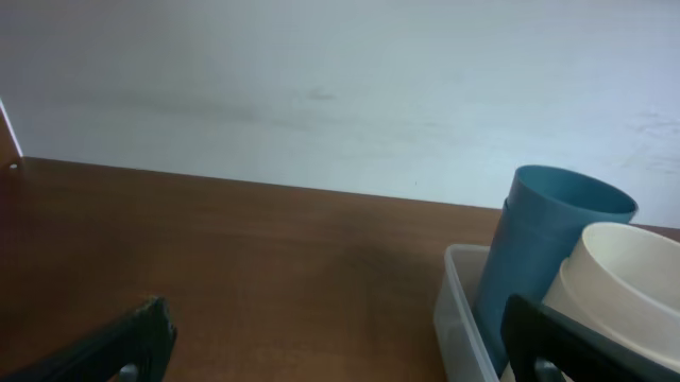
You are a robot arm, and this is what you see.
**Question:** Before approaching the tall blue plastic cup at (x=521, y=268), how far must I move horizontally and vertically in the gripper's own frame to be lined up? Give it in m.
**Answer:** 0.156 m to the right, 0.119 m down.

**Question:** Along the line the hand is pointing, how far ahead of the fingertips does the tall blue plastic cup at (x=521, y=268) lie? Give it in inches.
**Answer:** ~6.6 in.

